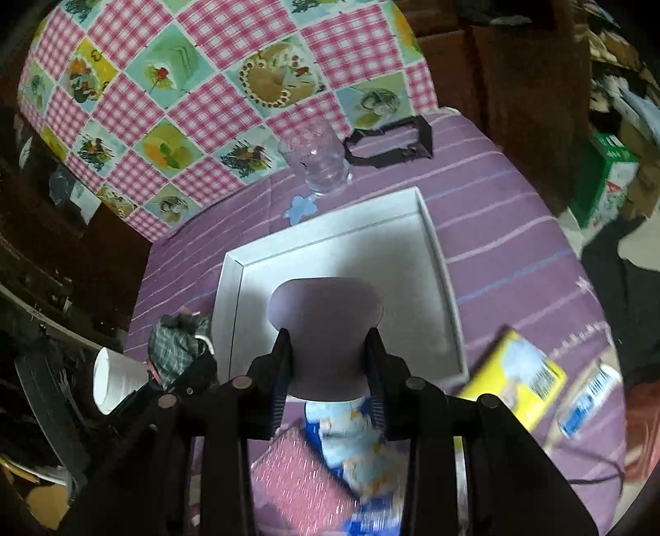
The image puts the point at 338,449 at a depth of 18.1 cm.
Of the point at 159,304 and the point at 388,253, the one farther from the camera is the point at 159,304.
Seen from the camera, the point at 308,447 lies at a depth of 18.8 cm.
